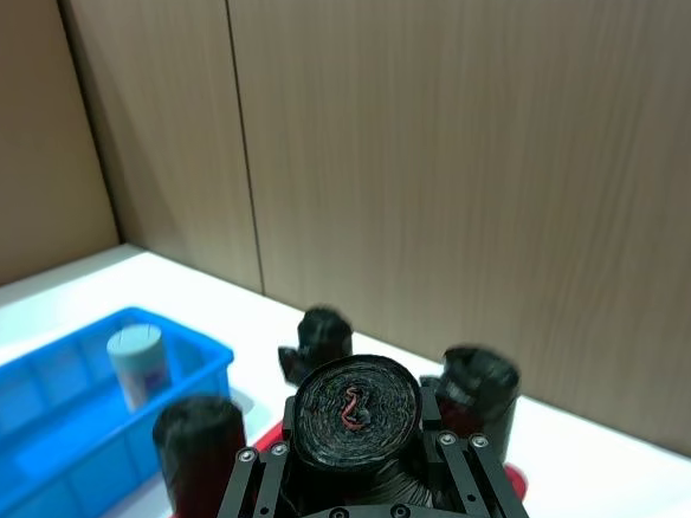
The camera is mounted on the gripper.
The distance from the camera to point (305, 131) is 54.3 cm.
The vector from the upright black bottle at (200, 465) to point (525, 57) has a length of 36.8 cm.
Of the pair point (264, 375) and the upright black bottle at (200, 465), the one farther out is point (264, 375).
Looking through the camera, point (525, 57) is about 36.9 cm away.
Of point (578, 209) and point (147, 71), the one in front from the camera's view is point (578, 209).
The estimated distance from point (45, 367) to point (264, 375) is 22.2 cm.
Measured from the camera, point (45, 367) is 46.8 cm away.
Point (419, 272) has a depth from the camera of 51.2 cm.
